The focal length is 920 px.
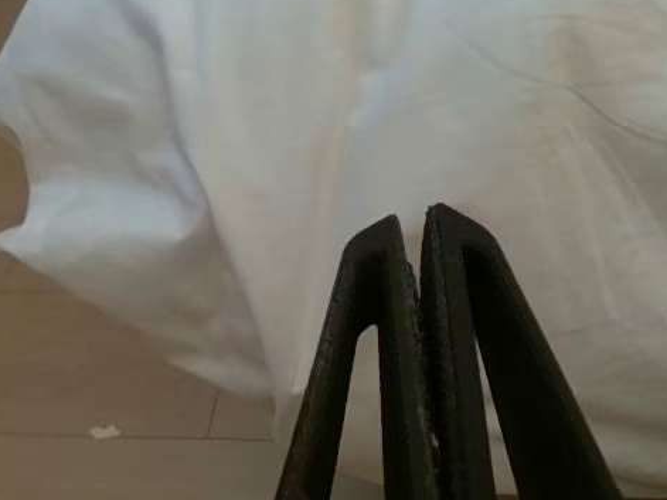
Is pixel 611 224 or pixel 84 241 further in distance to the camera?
pixel 84 241

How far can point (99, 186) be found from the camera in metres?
0.48

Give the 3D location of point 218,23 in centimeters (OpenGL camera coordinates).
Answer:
(-5.1, 10.2, -42.3)

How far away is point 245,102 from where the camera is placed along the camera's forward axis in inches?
16.48

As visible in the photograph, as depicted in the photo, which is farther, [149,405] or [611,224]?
[149,405]

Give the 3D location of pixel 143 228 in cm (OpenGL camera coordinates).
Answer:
(-9.1, 1.0, -44.9)

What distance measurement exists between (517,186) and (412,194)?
1.72 inches

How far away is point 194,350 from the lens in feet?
1.59

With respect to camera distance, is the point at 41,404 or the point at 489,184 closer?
the point at 489,184

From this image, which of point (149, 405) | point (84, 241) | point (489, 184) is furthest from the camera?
point (149, 405)

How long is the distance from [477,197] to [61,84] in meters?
0.22

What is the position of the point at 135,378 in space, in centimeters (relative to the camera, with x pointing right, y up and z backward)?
(-20.7, -13.5, -96.8)

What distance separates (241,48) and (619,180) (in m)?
0.17

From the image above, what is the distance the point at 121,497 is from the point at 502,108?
0.64 meters

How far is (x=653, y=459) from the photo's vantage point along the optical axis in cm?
45.9

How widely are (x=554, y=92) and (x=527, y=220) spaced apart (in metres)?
0.05

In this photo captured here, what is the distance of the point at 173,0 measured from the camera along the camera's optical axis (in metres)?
0.43

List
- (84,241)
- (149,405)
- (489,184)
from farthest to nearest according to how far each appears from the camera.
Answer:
1. (149,405)
2. (84,241)
3. (489,184)

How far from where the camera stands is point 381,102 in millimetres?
398

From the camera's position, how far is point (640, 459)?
1.512 feet

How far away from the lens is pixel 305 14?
1.350 feet

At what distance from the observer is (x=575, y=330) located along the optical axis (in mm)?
410

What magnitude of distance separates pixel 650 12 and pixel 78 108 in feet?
0.91
